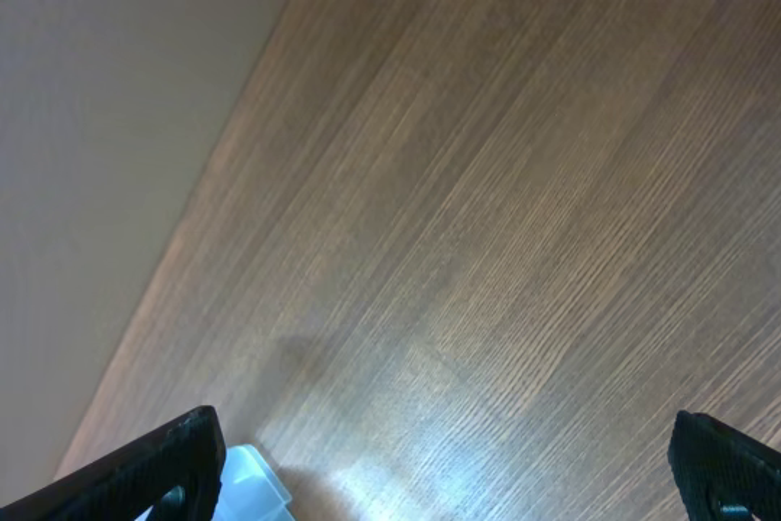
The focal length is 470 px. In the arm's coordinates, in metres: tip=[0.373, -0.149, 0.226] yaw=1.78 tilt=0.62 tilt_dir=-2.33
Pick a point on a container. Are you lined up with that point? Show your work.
Container: at (255, 485)
Where the gripper would land if it went straight down: (593, 334)
Offset right in the picture ≈ -0.276 m
Offset up in the picture ≈ -0.138 m
Picture right, in the arm's axes = (cos(yaw), sin(yaw)) = (cos(1.78), sin(1.78)) = (-0.208, 0.978)
Picture up, in the arm's axes = (-sin(yaw), cos(yaw)) = (-0.978, -0.208)
Move = offset right × picture right + offset up × picture up = -0.276 × (-0.208, 0.978) + (-0.138) × (-0.978, -0.208) = (0.192, -0.241) m
New position = tip + move = (0.373, -0.149) + (0.192, -0.241) = (0.565, -0.390) m
Length of the move = √(0.192² + (-0.241)²) = 0.308 m
Lined up (within 0.02 m)? 0.308 ≥ 0.02, so no
